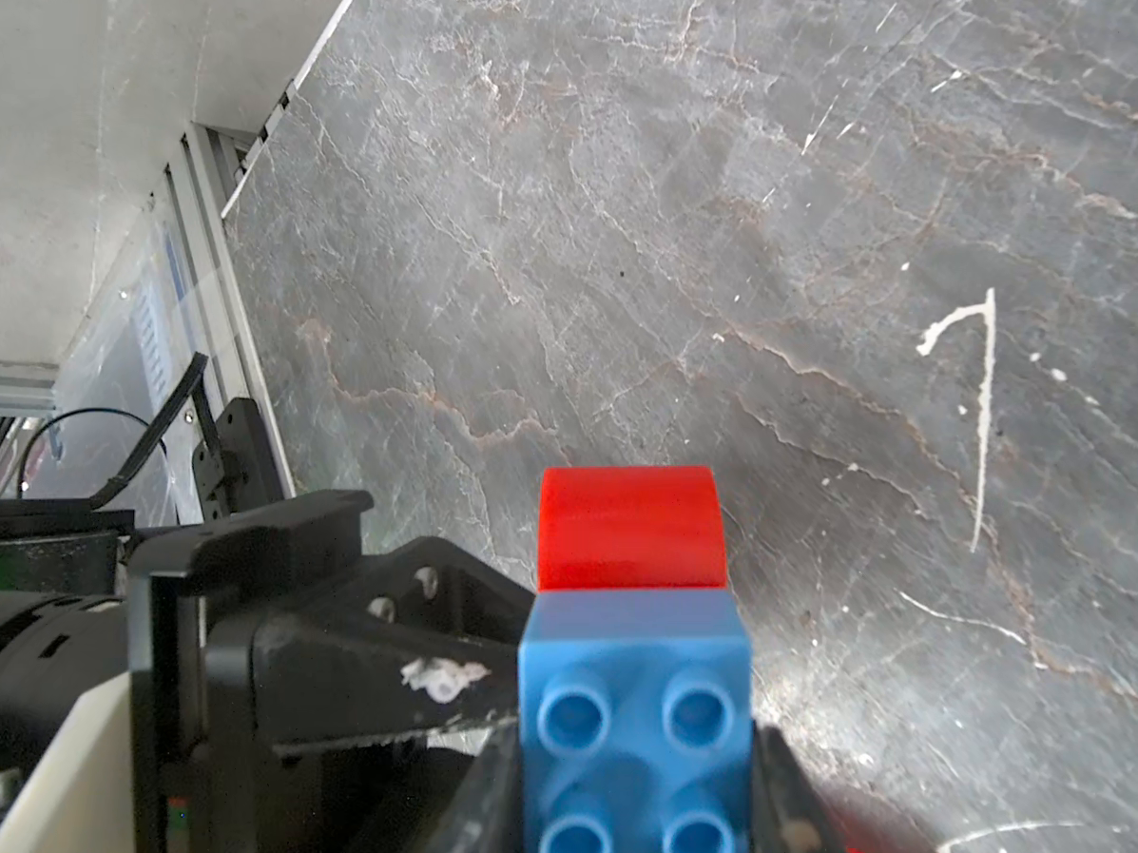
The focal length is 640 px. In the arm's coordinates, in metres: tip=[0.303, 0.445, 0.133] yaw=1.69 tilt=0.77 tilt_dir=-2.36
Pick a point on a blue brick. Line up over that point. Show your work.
Blue brick: at (635, 770)
Where the gripper would land: (651, 757)
Gap right in the picture ~ 0.007 m (as if seen from straight overhead; perspective puts the point's pixel left of the landing spot)
Gap up in the picture ~ 0.005 m (as if seen from straight overhead; perspective puts the point's pixel below the landing spot)
Picture right, in the arm's axes = (cos(yaw), sin(yaw)) = (cos(1.69), sin(1.69)) = (-0.119, 0.993)
Picture up, in the arm's axes = (-sin(yaw), cos(yaw)) = (-0.993, -0.119)
Move = gap right * picture right + gap up * picture up = 0.007 * (-0.119, 0.993) + 0.005 * (-0.993, -0.119) = (-0.006, 0.006) m
Goal = tip + move = (0.303, 0.445) + (-0.006, 0.006) = (0.297, 0.451) m
Distance to move = sqrt((-0.006)**2 + 0.006**2) = 0.008 m
Lined up to begin with (within 0.02 m)? 0.008 < 0.02, so yes
